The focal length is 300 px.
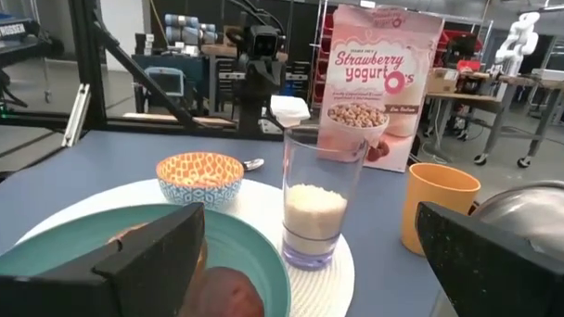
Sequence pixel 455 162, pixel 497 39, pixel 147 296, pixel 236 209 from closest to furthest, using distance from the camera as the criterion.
pixel 147 296
pixel 236 209
pixel 455 162
pixel 497 39

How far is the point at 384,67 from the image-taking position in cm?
54.4

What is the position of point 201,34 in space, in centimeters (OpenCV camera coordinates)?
(-63.6, -98.1, 237.8)

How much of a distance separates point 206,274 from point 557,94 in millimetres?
3899

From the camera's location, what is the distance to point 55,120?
652 millimetres

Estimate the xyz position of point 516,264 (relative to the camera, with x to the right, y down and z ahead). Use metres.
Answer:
(0.052, 0.023, 0.066)

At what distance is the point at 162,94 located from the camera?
65.9 centimetres

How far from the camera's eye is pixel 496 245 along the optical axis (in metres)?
0.070

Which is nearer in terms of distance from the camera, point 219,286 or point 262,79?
point 219,286

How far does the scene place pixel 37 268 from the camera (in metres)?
0.273

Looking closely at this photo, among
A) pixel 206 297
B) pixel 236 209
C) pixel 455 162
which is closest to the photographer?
pixel 206 297

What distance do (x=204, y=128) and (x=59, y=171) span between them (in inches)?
11.66

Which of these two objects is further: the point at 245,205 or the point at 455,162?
the point at 455,162

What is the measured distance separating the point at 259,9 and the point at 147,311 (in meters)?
0.615

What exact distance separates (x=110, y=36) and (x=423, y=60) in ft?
1.989

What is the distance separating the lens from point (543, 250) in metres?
0.068

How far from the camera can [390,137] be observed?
0.583 metres

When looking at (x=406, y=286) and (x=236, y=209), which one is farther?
(x=236, y=209)

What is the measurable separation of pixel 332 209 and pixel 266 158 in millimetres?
330

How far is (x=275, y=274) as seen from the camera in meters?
0.264

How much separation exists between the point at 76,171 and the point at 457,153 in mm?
3345

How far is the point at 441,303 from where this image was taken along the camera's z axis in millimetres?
182

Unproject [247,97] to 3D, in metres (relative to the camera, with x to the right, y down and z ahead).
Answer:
(-0.080, -0.139, 0.688)
